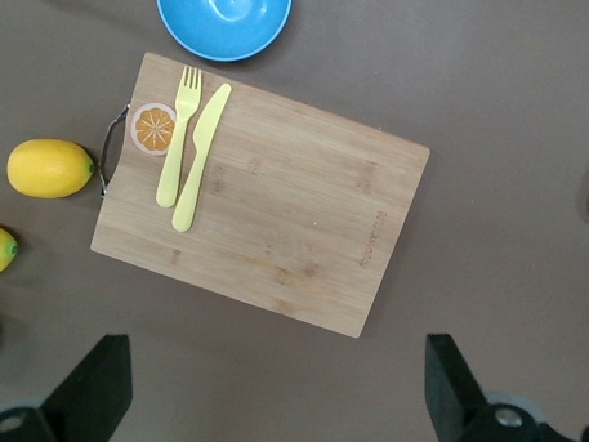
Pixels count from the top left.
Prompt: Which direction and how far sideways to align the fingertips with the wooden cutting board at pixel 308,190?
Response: Right 0.7 centimeters

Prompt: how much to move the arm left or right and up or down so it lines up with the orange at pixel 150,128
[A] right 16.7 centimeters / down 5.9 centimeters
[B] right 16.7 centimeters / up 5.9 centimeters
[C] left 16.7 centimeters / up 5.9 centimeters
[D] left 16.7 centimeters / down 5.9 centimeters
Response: [C] left 16.7 centimeters / up 5.9 centimeters

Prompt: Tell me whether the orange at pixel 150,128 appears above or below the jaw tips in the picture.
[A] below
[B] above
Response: [B] above

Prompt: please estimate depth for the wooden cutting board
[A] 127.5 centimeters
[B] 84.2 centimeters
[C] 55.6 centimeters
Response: [C] 55.6 centimeters

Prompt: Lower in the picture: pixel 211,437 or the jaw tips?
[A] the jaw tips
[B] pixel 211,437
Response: [B] pixel 211,437

